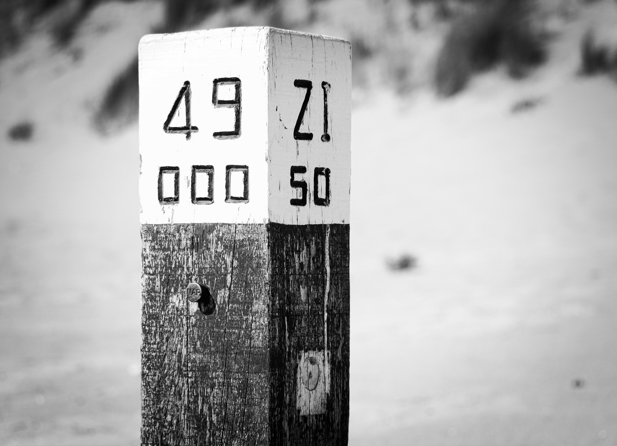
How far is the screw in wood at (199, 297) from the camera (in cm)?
568.7
